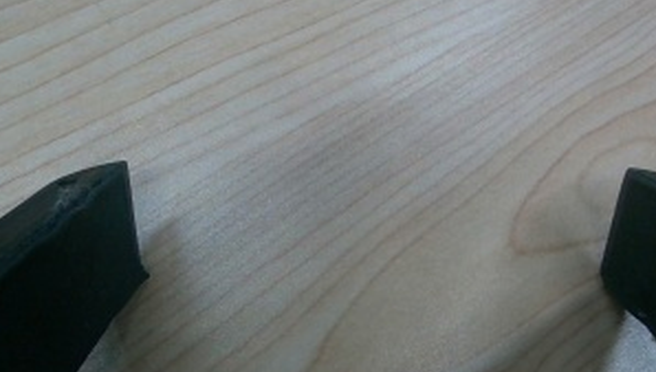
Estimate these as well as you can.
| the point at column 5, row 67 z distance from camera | 4.5 in |
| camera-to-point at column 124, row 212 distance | 3.1 in |
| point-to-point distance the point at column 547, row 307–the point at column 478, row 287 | 0.5 in |
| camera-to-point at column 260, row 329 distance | 3.7 in |
